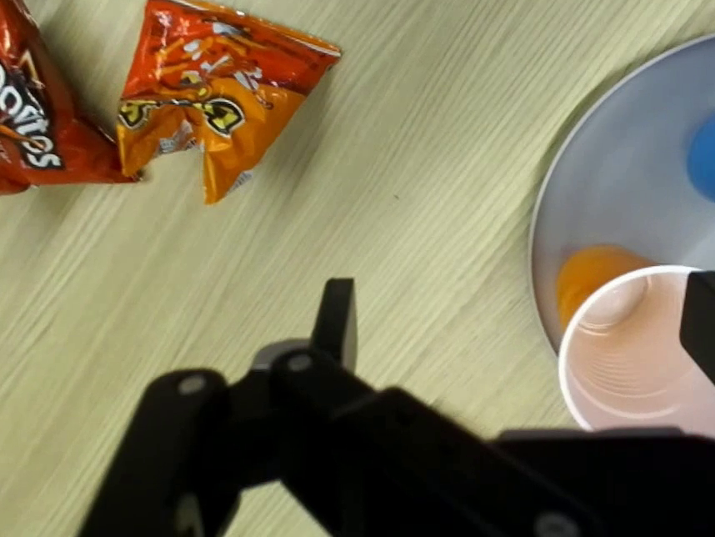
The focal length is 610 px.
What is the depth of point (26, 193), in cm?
42.3
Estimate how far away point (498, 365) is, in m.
0.412
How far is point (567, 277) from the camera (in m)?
0.363
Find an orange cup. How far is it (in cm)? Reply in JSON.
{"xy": [642, 353], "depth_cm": 37.1}
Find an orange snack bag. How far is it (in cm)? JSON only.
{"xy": [225, 87], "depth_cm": 34.8}
